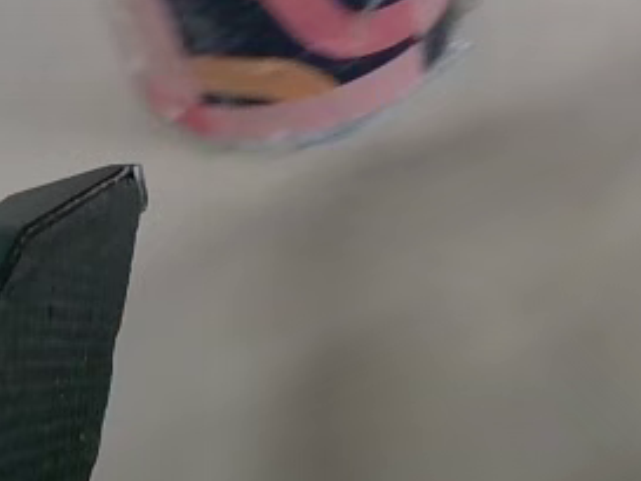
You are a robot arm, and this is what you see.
the surface at (494, 106) observed depth: 158 millimetres.
the surface at (522, 191) observed depth: 145 millimetres.
the surface at (1, 374) observed depth: 73 millimetres.
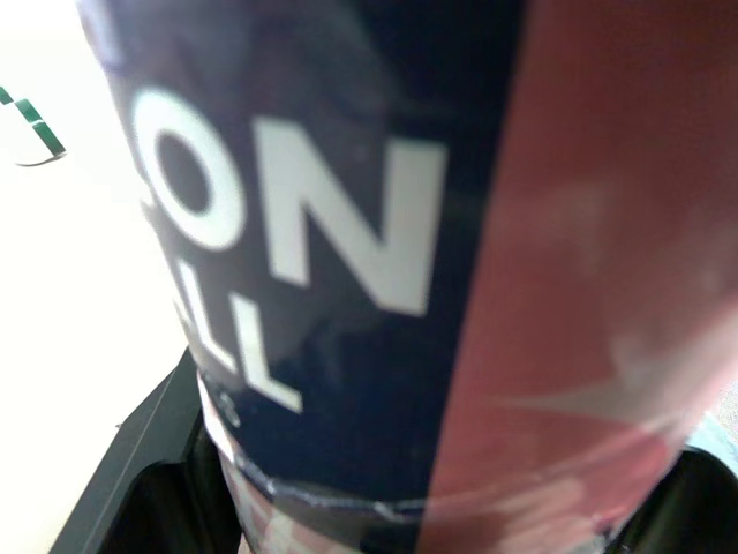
the surface at (635, 106) observed depth: 33 millimetres.
the surface at (69, 170) observed depth: 198 millimetres.
the surface at (42, 126) observed depth: 186 millimetres.
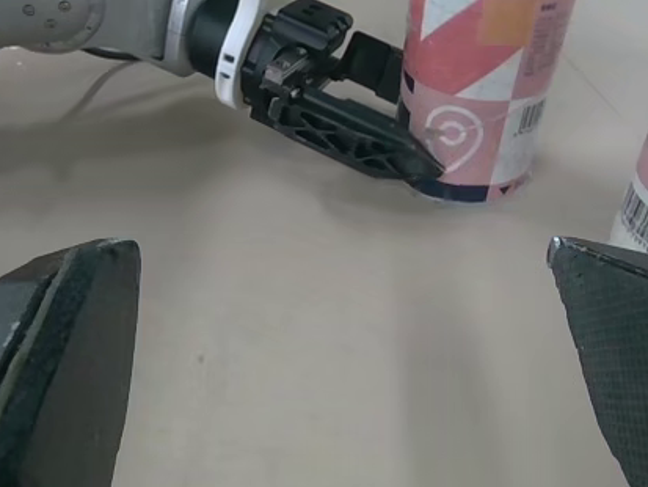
the surface at (413, 341) observed depth: 221 millimetres.
the surface at (112, 360) observed depth: 82 millimetres.
the surface at (424, 184) observed depth: 283 millimetres.
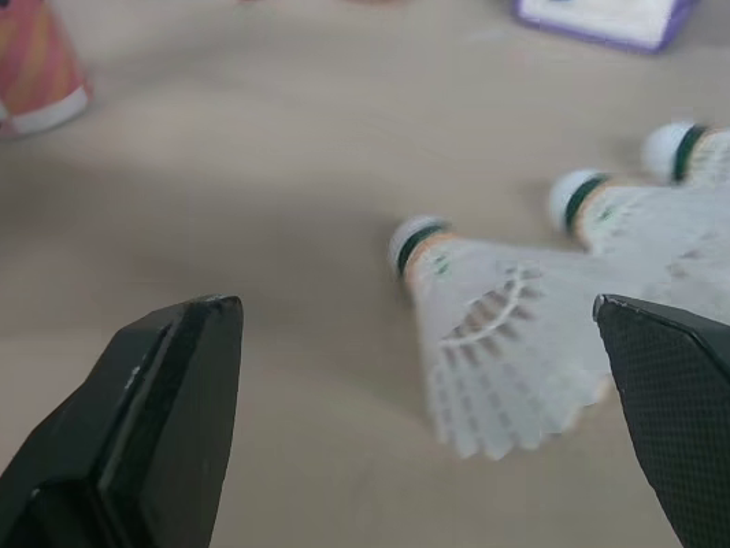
the surface at (380, 217) observed depth: 217 millimetres.
the surface at (664, 371) observed depth: 79 millimetres.
the surface at (378, 474) observed depth: 144 millimetres.
